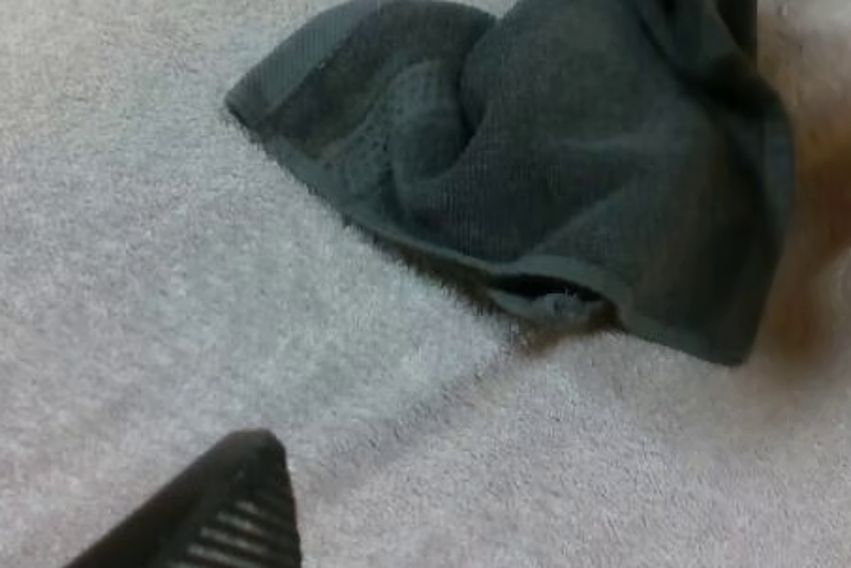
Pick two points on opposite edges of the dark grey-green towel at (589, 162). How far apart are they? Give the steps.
Physical size ≈ 17.9 cm
Opposite edges: (353, 223), (784, 112)
Apparent size = sqrt((784 - 353)^2 + (223 - 112)^2) = 445 px
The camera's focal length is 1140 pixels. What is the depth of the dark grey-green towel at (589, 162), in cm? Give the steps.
Depth = focal length * physical size / apparent size = 1140 * 17.9 / 445 = 45.9 cm
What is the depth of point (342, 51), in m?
0.471
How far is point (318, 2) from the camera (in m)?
0.481
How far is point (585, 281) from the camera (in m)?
0.429
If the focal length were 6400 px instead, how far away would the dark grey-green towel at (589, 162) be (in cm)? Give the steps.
Depth = focal length * physical size / apparent size = 6400 * 17.9 / 445 = 257.4 cm
